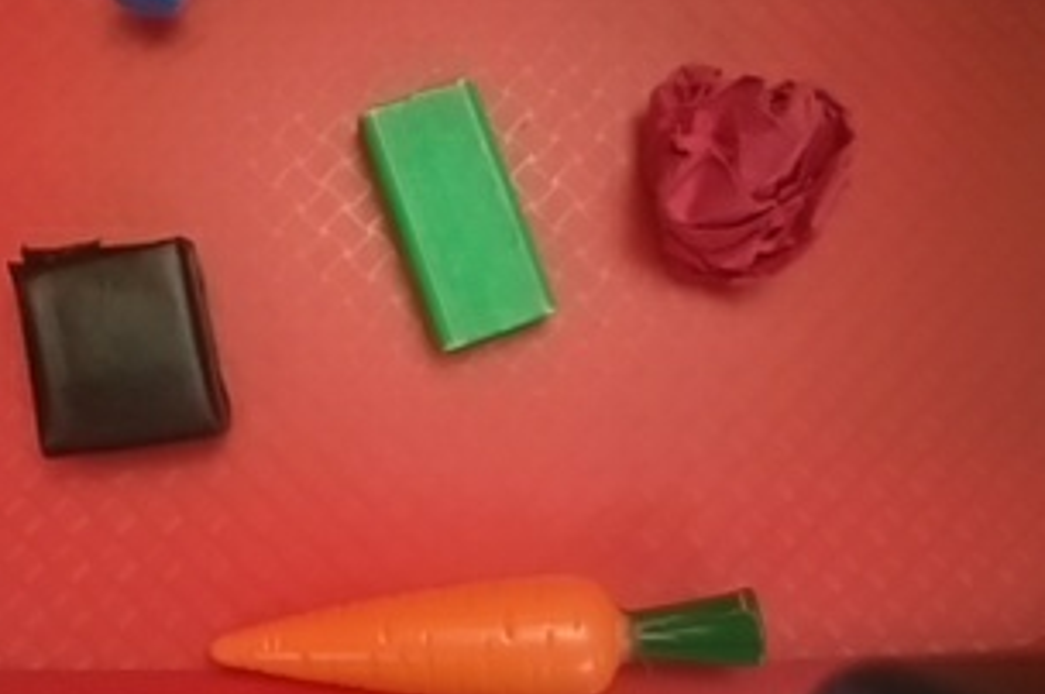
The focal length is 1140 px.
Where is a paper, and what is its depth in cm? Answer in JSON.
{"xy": [740, 173], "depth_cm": 27.3}
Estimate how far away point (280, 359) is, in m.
0.289
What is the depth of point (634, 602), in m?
0.285
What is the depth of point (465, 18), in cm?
29.6
